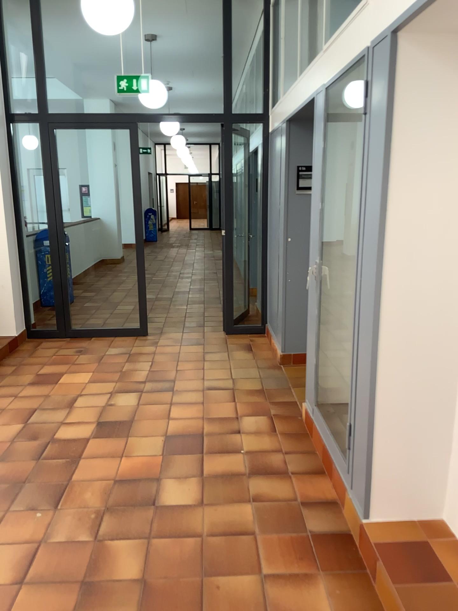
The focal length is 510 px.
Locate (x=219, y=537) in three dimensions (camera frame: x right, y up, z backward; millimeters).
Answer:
(-40, -1107, -2357)

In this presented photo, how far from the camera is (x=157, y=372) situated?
447 centimetres

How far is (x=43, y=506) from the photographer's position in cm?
258

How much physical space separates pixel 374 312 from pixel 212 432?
1.67 meters

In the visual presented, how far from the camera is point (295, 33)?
131 inches

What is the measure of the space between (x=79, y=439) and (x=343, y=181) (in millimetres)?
2378

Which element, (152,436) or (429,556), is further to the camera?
(152,436)

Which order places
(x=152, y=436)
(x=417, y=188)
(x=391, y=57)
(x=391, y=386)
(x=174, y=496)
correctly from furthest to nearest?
(x=152, y=436), (x=174, y=496), (x=391, y=386), (x=417, y=188), (x=391, y=57)

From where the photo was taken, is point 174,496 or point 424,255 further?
point 174,496

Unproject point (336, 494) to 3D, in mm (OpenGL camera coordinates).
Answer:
(570, -1028, -2668)

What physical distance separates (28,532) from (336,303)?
2.21m

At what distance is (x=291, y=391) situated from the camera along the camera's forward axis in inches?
160

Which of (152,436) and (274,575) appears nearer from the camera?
(274,575)

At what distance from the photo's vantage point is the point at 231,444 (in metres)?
3.23

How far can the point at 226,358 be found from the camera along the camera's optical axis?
481 cm

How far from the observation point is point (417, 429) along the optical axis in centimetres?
225

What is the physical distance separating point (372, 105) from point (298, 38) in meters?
1.55

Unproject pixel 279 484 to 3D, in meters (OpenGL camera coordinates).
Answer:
(0.28, -1.02, -2.78)

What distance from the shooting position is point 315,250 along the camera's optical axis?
333cm

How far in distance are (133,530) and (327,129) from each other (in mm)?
2531

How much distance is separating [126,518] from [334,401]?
1.59m

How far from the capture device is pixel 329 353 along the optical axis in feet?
11.4

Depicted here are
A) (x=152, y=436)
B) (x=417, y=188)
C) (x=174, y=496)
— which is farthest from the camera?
(x=152, y=436)
